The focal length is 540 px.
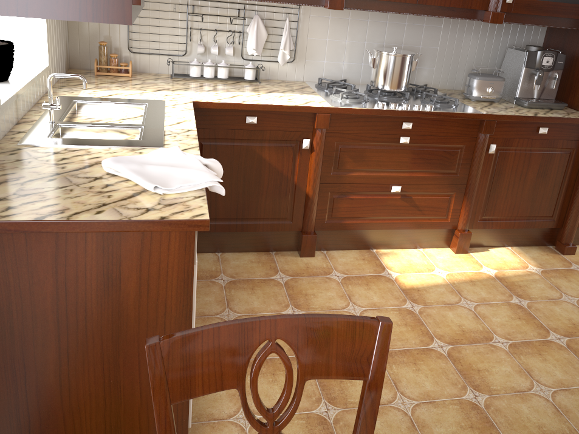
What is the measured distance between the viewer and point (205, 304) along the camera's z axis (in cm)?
240

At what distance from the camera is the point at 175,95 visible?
8.02 feet

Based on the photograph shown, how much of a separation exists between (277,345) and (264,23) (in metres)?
2.46

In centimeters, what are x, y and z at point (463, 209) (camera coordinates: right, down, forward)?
(96, -4, 296)

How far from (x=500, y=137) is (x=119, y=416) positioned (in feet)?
7.45

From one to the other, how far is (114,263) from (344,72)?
2.16 metres

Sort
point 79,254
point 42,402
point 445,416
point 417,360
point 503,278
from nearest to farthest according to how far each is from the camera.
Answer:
1. point 79,254
2. point 42,402
3. point 445,416
4. point 417,360
5. point 503,278

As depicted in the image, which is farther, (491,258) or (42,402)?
(491,258)

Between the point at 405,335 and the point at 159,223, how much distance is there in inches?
55.0

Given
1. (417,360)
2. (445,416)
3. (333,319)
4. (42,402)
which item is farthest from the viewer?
(417,360)

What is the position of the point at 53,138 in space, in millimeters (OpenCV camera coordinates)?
(-765, -256, 1733)

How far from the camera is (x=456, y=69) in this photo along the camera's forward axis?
3.23 meters

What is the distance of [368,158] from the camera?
2.73 m

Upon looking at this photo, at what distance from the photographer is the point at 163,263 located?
1342mm

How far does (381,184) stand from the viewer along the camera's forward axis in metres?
2.81

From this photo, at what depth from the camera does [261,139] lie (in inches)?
101

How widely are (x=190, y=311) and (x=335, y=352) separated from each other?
712mm

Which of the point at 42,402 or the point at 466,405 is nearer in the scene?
the point at 42,402

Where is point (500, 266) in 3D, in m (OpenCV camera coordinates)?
(1.15, 0.27, 2.96)

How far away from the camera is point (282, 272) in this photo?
8.85 feet

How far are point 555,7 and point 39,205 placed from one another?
2.65m

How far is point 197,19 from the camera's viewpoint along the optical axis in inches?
110

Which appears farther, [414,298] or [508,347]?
[414,298]
